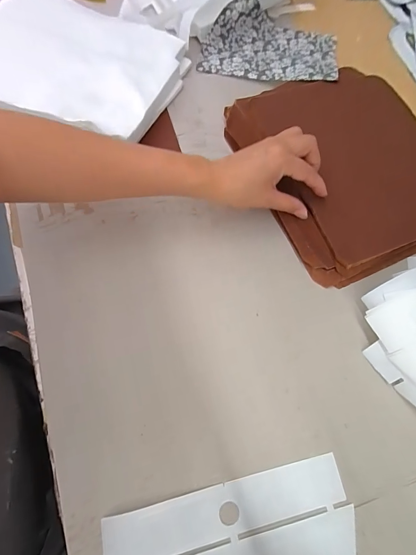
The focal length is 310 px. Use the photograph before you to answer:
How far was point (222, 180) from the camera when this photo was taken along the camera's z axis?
31.0cm

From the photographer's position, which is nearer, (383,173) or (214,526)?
(214,526)

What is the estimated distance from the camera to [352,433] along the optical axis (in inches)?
11.56

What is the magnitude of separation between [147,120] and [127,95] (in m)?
0.04

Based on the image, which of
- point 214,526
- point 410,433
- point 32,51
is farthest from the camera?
point 32,51

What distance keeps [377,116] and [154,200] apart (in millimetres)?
312

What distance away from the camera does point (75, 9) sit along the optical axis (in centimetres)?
45.1

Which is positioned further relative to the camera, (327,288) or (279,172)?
(327,288)

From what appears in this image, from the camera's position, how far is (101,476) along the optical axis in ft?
0.89

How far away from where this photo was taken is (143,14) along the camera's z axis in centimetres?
47.0

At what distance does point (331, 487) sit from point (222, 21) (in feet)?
1.96

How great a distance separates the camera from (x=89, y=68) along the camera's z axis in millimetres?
415

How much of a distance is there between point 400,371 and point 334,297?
10.0cm

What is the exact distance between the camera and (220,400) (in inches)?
12.14

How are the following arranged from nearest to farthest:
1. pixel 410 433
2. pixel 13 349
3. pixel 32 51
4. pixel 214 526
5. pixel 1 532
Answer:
pixel 1 532, pixel 214 526, pixel 410 433, pixel 13 349, pixel 32 51

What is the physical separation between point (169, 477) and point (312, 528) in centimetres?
13.7

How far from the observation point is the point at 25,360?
1.163 feet

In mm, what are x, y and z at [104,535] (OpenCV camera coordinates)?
(-87, 220, 258)

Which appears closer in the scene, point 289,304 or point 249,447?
point 249,447

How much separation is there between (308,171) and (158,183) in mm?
157

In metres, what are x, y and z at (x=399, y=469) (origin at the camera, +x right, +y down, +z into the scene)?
(0.188, 0.188, 0.282)

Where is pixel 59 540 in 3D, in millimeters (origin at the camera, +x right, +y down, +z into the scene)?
(-167, 300, 347)

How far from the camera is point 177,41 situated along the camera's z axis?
0.43m
